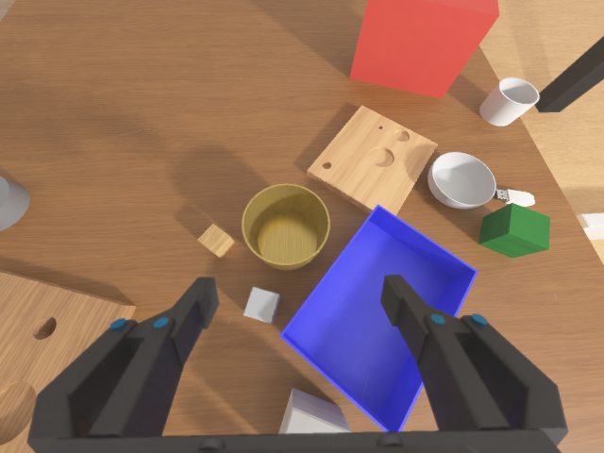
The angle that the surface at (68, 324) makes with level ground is 0°.
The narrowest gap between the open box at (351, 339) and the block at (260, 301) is 1.1 centimetres.
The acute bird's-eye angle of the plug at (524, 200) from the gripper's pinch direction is 11°.
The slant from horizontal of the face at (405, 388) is 90°.
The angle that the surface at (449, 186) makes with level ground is 0°.
